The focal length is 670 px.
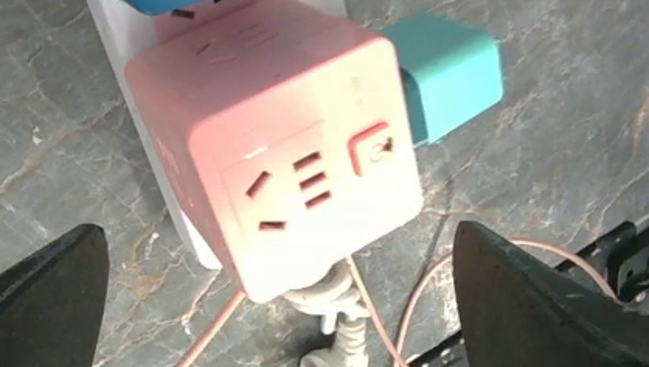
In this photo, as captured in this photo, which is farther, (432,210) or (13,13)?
(432,210)

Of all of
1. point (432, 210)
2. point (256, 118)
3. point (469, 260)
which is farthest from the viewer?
point (432, 210)

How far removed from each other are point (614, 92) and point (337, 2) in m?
0.214

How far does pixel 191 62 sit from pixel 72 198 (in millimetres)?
88

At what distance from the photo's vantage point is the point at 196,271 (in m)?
0.280

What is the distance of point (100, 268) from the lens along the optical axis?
137mm

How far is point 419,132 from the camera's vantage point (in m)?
0.209

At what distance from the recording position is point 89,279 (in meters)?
0.128

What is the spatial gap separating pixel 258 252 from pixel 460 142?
0.178 meters

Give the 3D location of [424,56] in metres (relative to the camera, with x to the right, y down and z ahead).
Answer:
(0.030, -0.039, 0.205)

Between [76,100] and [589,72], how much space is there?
0.261 metres

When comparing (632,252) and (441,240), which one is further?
(632,252)

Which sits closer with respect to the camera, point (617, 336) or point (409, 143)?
point (617, 336)

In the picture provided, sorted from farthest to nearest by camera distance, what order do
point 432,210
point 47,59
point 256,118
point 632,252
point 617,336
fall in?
point 632,252 → point 432,210 → point 47,59 → point 256,118 → point 617,336

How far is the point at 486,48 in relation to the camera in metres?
0.207

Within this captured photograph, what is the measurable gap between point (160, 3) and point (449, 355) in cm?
31.4

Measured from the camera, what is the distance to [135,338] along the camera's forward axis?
0.279m

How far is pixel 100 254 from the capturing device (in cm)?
13.7

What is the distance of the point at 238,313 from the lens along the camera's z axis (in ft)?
0.990

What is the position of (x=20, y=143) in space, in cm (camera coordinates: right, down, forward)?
(-10.3, -1.3, 22.1)

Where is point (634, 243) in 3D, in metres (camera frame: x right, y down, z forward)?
(0.199, 0.038, 0.444)

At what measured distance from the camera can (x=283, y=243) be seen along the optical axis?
0.587 ft

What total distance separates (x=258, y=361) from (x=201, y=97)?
19.0cm
